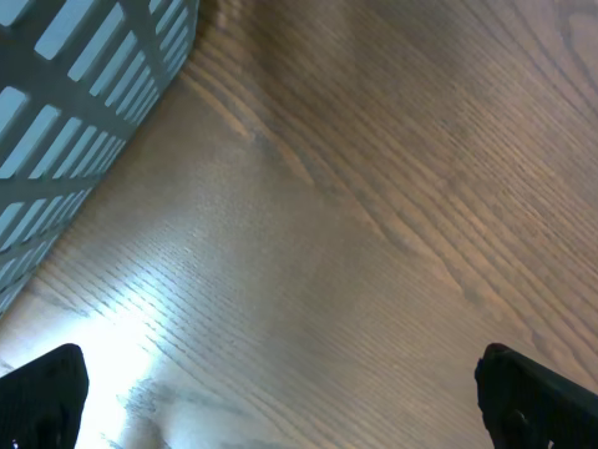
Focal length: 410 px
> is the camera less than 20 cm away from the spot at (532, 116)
No.
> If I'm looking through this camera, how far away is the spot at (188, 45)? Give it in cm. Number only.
26.4
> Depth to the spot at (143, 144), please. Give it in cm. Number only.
29.9
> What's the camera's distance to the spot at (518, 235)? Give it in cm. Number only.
36.2
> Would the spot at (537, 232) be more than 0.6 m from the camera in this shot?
No.
